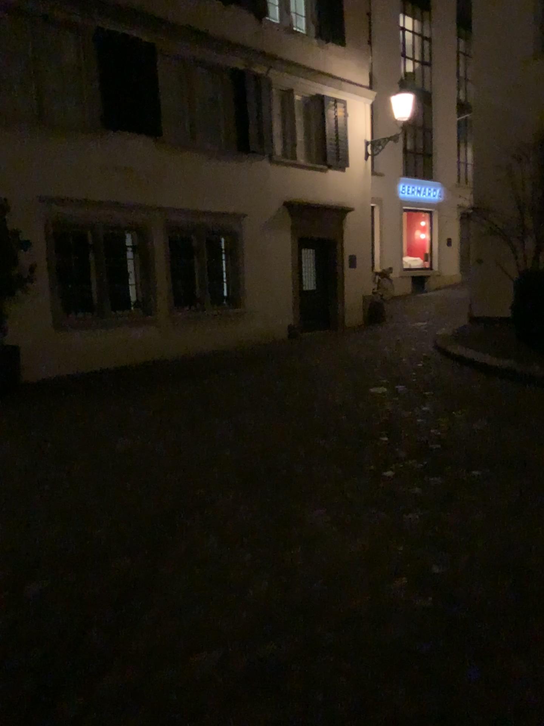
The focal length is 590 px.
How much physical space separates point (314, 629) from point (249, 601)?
0.33 m

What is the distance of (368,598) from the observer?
241 centimetres

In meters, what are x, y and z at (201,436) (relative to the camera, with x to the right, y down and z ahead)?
(-0.57, 0.67, 4.89)

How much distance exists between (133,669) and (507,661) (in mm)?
1279

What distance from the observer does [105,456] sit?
4.53 m

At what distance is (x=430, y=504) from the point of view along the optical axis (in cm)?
327

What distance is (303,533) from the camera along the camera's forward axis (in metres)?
3.03

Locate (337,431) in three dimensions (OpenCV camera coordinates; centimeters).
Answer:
(53, 61, 479)

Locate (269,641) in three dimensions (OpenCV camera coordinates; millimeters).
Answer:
(-6, 1047, 2180)

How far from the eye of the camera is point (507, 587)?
2.42 metres

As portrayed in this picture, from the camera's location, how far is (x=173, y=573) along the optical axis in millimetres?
2727

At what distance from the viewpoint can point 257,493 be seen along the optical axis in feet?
11.8

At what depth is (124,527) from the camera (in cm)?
324

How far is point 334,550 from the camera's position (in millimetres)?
2830
